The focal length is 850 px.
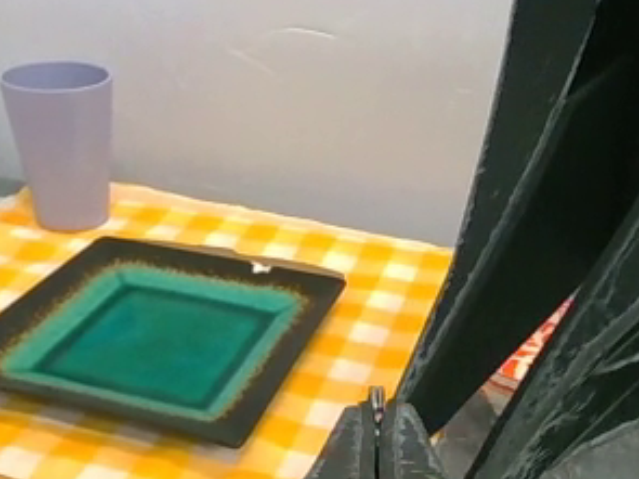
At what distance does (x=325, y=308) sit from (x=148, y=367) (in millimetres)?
137

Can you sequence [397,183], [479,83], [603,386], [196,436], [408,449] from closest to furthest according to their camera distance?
1. [408,449]
2. [603,386]
3. [196,436]
4. [479,83]
5. [397,183]

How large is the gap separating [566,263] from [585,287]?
0.121 feet

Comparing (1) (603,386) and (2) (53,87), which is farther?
(2) (53,87)

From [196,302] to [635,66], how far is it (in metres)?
0.492

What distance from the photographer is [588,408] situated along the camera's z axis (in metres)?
0.169

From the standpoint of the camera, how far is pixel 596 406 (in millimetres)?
171

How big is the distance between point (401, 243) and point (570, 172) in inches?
22.68

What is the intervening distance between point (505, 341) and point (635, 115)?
0.056 meters

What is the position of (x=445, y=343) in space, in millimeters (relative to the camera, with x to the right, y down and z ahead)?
(26, 21, 172)

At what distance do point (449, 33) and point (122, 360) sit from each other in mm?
371

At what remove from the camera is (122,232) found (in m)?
0.745

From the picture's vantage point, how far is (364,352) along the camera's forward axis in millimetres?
596

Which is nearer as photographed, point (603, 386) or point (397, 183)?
point (603, 386)

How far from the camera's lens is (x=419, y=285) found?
0.684 m

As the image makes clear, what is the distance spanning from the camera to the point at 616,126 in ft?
0.583

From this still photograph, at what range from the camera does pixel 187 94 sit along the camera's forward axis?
2.660 feet

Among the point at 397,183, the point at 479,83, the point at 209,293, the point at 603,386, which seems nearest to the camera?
the point at 603,386

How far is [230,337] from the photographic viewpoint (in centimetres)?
59.4

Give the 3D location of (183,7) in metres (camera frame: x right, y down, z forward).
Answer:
(-0.118, -0.202, 0.778)

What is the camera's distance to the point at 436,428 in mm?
186

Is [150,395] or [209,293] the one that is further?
[209,293]

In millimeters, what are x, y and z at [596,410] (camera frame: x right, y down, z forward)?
(58, 36, 172)
